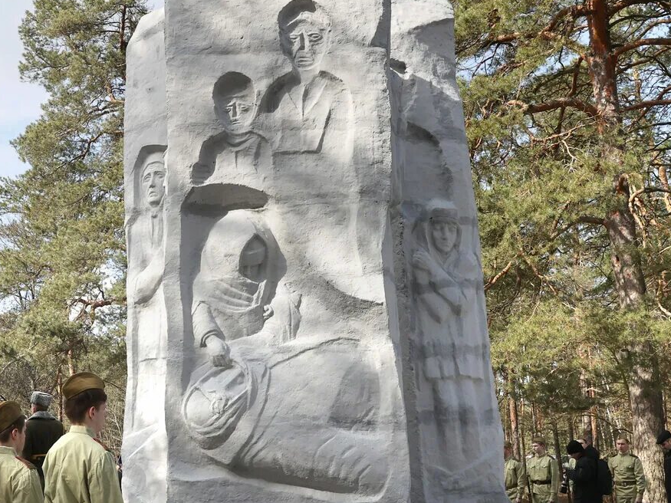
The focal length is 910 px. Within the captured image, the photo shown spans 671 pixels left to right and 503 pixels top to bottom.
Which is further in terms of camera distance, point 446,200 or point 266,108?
point 446,200

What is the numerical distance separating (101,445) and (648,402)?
36.8 ft

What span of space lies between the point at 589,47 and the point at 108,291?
34.7 ft

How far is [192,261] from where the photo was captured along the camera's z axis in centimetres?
747

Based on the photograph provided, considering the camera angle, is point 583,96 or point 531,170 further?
point 583,96

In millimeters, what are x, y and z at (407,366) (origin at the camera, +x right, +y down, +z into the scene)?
(636, 1033, 8190)

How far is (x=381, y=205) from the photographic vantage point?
7.55m

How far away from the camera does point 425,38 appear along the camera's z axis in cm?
967

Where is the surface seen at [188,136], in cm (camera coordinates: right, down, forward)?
(-123, -97, 756)

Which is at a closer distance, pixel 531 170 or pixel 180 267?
pixel 180 267

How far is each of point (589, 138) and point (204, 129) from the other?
8519mm

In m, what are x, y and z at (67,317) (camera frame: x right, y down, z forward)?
(-5.76, 1.40, 19.06)

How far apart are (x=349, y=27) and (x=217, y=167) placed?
1.64m

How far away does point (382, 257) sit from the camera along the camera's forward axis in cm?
745

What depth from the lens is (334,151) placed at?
7658 mm

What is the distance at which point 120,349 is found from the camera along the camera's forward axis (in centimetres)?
1957

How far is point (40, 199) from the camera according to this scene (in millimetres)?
21391

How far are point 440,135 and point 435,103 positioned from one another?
13.2 inches

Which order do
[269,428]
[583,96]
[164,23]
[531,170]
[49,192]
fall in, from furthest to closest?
1. [49,192]
2. [583,96]
3. [531,170]
4. [164,23]
5. [269,428]

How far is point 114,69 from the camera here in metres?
20.9

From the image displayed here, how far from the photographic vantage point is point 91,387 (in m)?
3.96

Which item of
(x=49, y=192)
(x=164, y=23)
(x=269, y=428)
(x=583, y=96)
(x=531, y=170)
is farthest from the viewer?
(x=49, y=192)

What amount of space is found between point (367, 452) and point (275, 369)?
3.11ft
